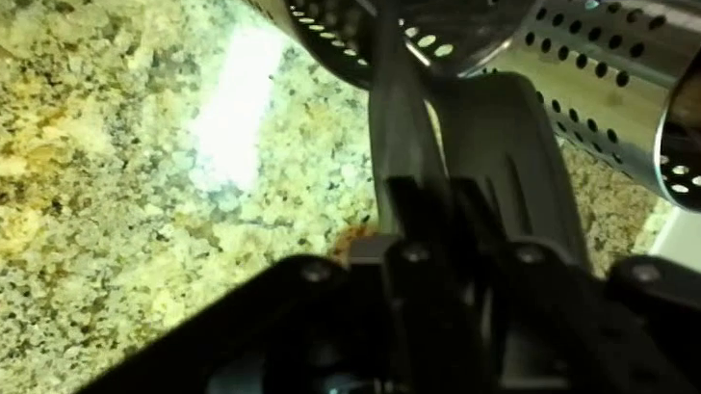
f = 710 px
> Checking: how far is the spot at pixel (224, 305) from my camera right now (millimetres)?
111 millimetres
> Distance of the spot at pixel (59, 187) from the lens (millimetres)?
419 millimetres
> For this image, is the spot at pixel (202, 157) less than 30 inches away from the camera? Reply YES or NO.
YES
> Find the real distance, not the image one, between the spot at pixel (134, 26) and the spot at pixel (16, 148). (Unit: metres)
0.099 metres
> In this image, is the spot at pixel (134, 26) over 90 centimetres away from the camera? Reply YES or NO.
NO
